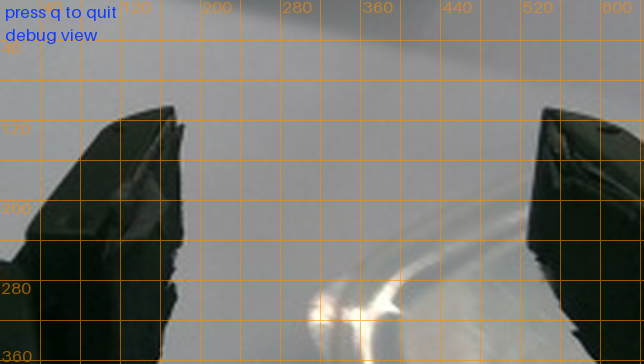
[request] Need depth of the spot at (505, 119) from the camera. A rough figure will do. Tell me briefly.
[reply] About 10 inches.
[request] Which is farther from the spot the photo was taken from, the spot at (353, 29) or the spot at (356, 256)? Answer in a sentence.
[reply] The spot at (353, 29) is further away.
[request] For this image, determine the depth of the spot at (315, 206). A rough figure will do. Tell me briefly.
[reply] Around 10 inches.
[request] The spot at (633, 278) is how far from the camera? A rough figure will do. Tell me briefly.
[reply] Estimated at 3 inches.
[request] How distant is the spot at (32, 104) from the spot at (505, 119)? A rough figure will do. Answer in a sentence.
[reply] It comes to 8 inches.
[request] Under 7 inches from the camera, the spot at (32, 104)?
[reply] no
